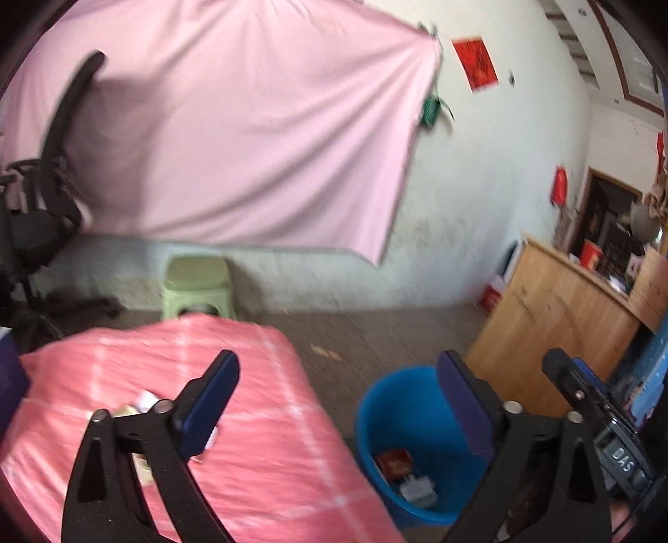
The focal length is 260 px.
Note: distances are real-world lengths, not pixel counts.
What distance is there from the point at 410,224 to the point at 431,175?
272 millimetres

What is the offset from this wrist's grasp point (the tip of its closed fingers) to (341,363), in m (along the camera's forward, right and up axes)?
(0.863, 0.026, -0.291)

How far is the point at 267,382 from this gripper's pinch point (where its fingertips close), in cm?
14.4

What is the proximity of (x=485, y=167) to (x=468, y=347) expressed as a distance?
107.0 cm

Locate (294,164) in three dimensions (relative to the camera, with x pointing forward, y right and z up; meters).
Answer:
(0.827, -0.142, 0.411)

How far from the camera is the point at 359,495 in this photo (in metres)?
0.15

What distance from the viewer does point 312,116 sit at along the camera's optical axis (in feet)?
2.52

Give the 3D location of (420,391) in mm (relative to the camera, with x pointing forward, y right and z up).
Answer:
(381, 141, -182)

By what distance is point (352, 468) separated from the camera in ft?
0.58

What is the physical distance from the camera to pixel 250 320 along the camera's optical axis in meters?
1.07

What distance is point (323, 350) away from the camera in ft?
3.38

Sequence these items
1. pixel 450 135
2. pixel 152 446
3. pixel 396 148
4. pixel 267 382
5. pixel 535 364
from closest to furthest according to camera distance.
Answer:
pixel 152 446, pixel 267 382, pixel 535 364, pixel 396 148, pixel 450 135

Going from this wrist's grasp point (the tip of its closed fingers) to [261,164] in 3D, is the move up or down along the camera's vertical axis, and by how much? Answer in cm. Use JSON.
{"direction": "up", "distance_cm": 43.5}

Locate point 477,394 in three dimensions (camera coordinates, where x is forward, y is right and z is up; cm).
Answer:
(7.0, 4.7, -3.7)

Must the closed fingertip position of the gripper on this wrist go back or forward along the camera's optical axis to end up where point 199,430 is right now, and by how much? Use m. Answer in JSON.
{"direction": "back", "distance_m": 0.066}

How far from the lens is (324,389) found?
0.85 metres

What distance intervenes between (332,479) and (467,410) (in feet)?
0.48

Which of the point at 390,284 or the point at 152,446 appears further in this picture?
the point at 390,284

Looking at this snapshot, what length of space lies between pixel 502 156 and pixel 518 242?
0.80 m

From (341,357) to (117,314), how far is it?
1.01 meters

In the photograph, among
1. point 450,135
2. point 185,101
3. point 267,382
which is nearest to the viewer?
point 267,382

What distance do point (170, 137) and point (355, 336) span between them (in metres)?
1.11

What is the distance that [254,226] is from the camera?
0.89 m

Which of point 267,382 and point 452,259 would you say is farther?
point 452,259

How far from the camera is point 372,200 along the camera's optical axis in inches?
40.36

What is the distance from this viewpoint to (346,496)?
0.475 feet

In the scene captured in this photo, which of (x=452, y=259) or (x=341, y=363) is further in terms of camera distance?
(x=452, y=259)
